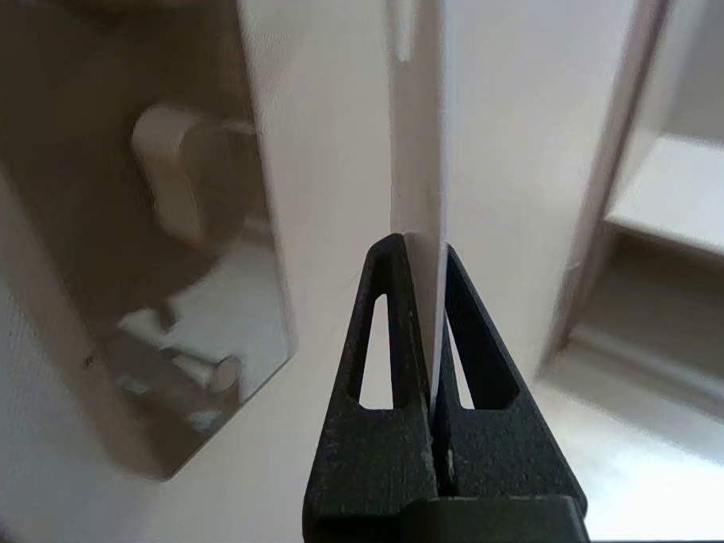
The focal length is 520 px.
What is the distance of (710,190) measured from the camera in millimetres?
1114

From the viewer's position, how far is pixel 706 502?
3.225ft

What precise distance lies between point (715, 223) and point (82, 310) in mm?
1167

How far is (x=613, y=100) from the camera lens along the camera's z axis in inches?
33.27

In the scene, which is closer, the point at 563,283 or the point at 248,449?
the point at 248,449

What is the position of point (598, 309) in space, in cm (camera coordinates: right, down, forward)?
(59.4, 9.6, 130.1)

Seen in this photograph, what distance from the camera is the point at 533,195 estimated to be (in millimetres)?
630

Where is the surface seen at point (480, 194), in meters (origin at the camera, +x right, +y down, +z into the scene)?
(0.109, -0.071, 0.479)

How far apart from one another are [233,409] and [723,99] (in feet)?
4.678

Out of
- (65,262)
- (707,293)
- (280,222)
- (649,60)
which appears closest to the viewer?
(65,262)

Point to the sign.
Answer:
(418,141)

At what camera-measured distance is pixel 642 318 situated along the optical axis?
1273 millimetres

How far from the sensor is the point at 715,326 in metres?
1.247

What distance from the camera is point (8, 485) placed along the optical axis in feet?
0.559

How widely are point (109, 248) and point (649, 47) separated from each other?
93.2 centimetres

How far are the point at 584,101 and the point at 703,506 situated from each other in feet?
2.674

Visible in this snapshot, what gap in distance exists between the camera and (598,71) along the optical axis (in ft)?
2.275

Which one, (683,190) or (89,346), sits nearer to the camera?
(89,346)
